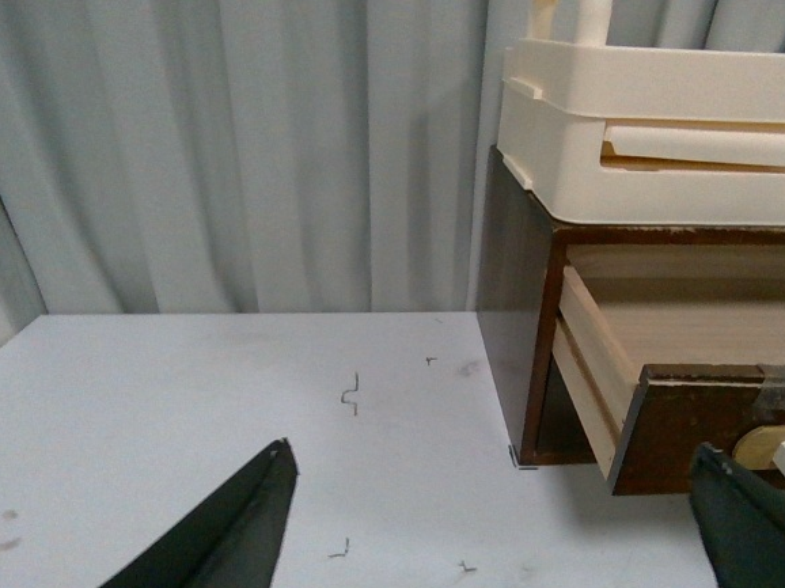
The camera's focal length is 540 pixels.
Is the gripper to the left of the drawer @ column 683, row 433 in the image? yep
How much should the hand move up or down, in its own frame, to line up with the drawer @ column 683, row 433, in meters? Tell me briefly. It's 0.10 meters down in the gripper's frame.
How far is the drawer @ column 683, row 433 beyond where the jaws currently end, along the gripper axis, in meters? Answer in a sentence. Only counting the approach direction, the drawer @ column 683, row 433 is forward of the fingertip plane by 0.12 meters.
